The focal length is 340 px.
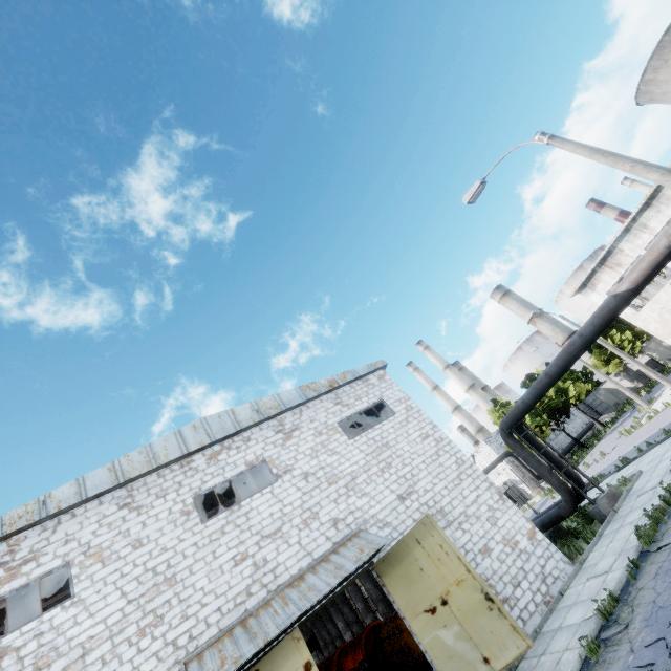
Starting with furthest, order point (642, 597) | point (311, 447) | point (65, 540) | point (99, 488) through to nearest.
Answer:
point (311, 447)
point (99, 488)
point (65, 540)
point (642, 597)

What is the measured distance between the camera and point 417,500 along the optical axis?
522 inches

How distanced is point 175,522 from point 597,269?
33.8m

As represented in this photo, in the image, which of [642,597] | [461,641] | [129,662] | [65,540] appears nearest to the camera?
[642,597]

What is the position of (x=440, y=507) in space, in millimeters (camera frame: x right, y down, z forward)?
(4149, 6791, 13211)

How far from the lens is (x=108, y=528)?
10.8 meters

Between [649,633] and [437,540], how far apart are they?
4.93 m

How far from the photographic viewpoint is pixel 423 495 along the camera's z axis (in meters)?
13.5

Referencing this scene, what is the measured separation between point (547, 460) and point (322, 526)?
36.0ft

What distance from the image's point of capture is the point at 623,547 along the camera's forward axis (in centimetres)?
1072

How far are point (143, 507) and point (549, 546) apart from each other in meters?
15.0

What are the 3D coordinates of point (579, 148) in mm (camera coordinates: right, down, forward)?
(6357, -4881, 8750)

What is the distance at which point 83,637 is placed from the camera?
29.2 feet

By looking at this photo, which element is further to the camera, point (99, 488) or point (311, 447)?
point (311, 447)

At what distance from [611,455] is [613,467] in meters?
4.52

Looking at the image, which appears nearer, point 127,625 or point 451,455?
point 127,625

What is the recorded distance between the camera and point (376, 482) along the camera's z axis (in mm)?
13516

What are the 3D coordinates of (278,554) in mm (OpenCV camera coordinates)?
(-1889, 7228, 11094)

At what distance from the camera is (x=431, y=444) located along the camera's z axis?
15.3 meters

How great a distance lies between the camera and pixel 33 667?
27.5ft

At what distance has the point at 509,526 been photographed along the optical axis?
13.1 m

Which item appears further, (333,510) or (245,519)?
(333,510)

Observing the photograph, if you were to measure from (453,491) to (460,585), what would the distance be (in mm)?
4209
